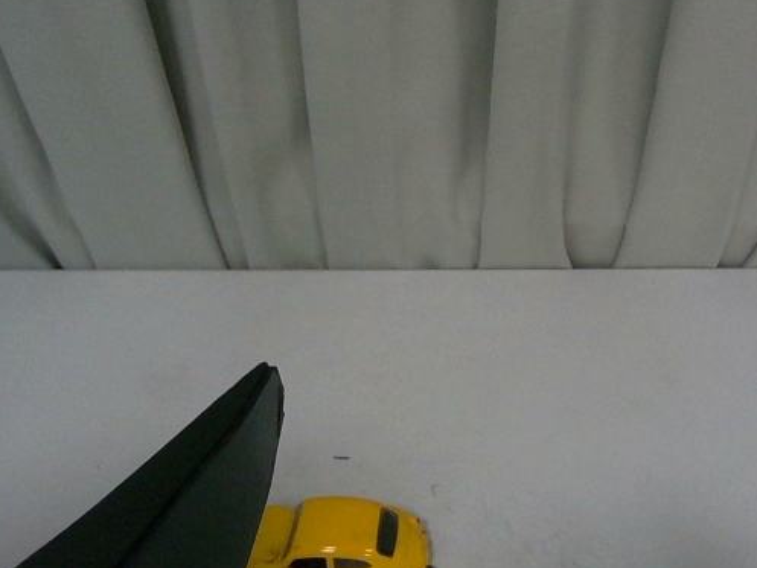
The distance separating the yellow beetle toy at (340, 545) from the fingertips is 24 centimeters.
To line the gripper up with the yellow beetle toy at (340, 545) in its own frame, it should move 6 centimeters to the left and 21 centimeters down.
